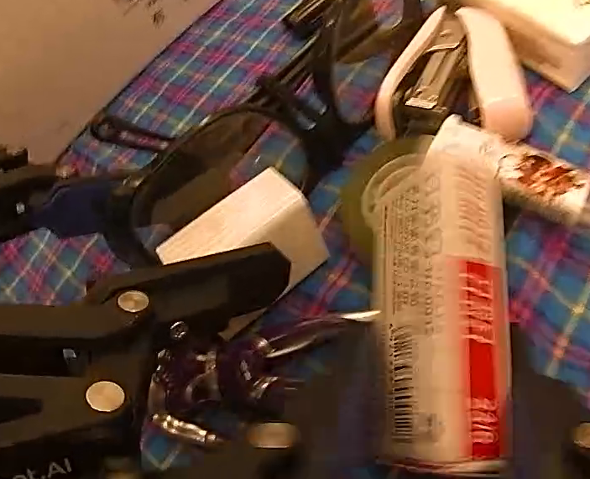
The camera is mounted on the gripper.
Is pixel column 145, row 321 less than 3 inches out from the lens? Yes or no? No
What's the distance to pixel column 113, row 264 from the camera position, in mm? It's 194 millimeters away.
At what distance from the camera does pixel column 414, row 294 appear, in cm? Around 11.3 centimeters.
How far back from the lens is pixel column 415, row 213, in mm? The depth is 124 millimeters.
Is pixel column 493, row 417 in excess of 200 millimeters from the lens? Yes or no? No
